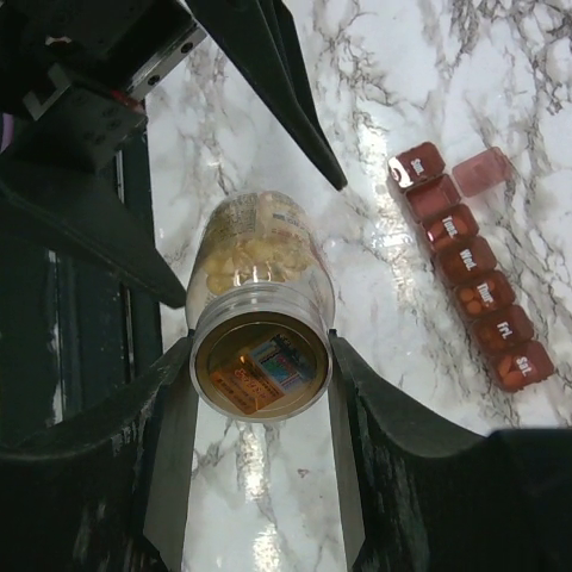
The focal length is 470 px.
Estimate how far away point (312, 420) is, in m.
0.374
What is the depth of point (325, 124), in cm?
41.1
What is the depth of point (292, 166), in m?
0.410
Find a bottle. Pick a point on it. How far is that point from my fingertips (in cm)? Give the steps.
Where the fingertips would meet: at (265, 350), depth ≈ 14.9 cm
Bottle: at (261, 291), depth ≈ 12.8 cm
Ahead = object depth - fingertip depth = 12.8 - 14.9 = -2.1 cm
Right of the fingertips ≈ 0.0 cm
Down from the fingertips ≈ -1.9 cm
Distance = √(ahead² + right² + down²) = √((-2.1)² + 0.0² + (-1.9)²) = 2.8 cm
